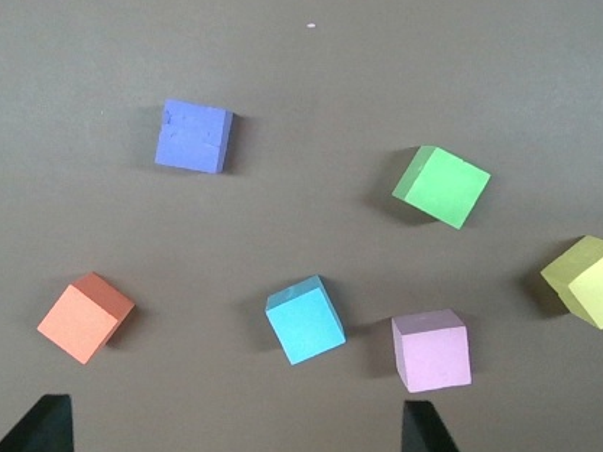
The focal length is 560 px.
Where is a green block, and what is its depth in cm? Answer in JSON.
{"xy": [440, 185], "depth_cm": 52.8}
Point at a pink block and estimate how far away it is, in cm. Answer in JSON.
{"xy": [431, 340], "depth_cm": 54.5}
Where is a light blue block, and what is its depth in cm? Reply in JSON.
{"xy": [302, 315], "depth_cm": 54.7}
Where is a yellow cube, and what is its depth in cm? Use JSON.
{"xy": [595, 276], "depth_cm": 53.5}
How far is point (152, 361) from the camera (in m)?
0.618
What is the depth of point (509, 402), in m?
0.615
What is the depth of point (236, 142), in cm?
58.7
